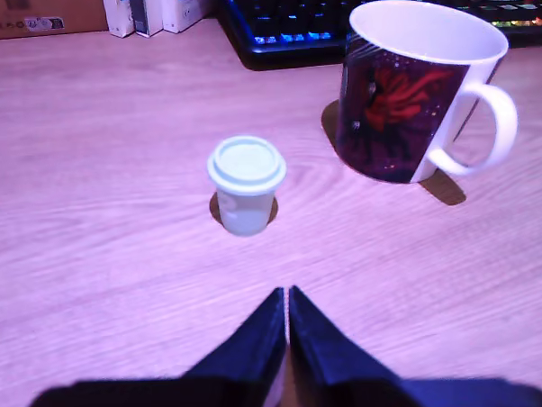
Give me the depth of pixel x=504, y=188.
about 25.0 cm
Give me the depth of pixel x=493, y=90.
about 19.6 cm
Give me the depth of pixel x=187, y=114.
about 28.6 cm
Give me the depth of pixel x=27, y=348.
about 15.8 cm
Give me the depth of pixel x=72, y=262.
about 18.9 cm
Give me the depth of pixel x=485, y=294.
about 19.1 cm
